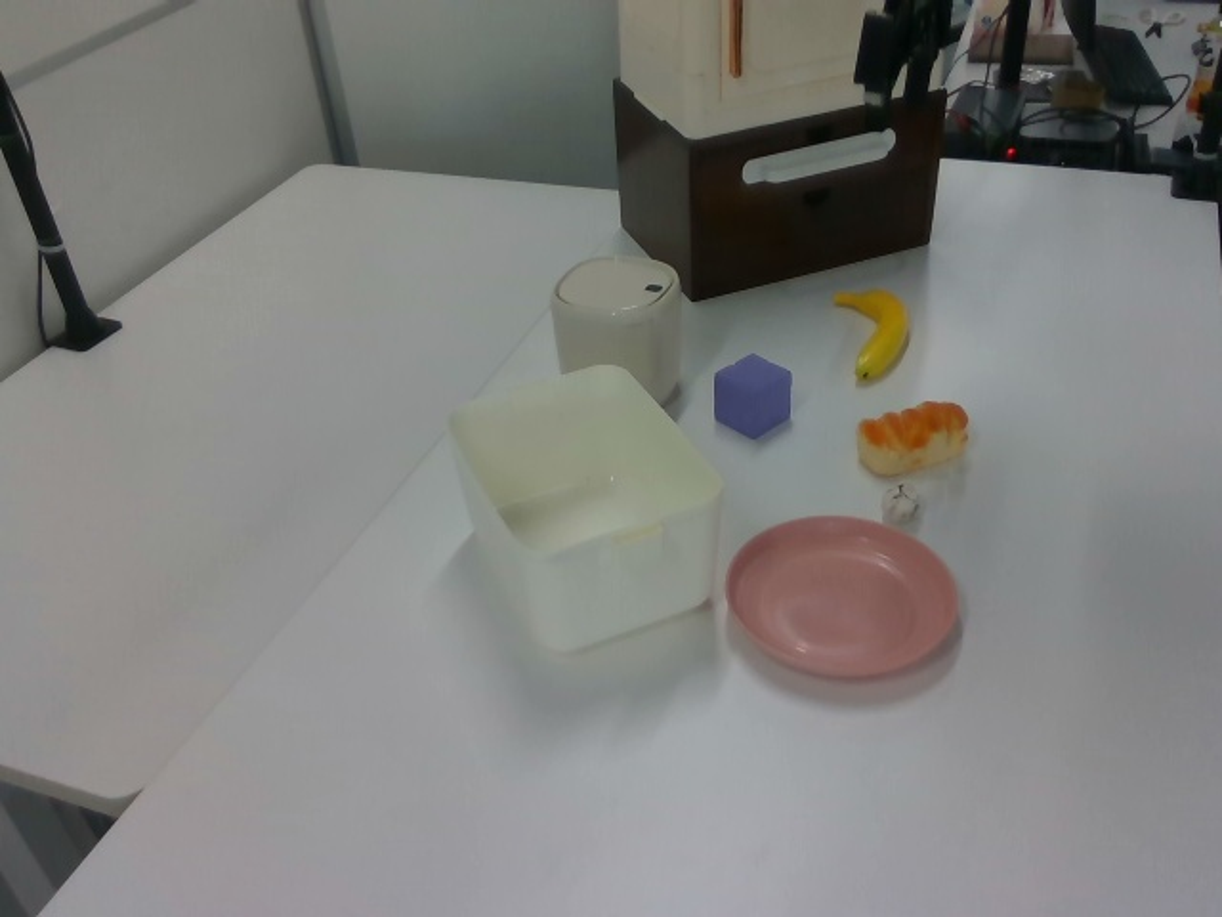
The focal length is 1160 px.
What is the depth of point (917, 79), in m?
1.095
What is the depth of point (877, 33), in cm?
98.0
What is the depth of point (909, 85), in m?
1.102
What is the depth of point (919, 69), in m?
1.090
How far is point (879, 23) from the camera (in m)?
0.976
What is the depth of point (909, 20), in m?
1.004
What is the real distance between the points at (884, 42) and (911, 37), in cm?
4.3
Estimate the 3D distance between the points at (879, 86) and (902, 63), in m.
0.037
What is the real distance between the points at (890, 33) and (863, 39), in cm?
2.3
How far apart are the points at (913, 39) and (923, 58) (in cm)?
7.8
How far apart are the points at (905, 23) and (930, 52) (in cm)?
8.1
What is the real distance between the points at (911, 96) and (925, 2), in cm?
10.3
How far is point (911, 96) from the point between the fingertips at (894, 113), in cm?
4.3
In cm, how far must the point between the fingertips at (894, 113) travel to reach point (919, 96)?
4.4
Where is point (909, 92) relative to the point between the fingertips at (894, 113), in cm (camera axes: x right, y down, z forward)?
2.1, -2.8, 2.7
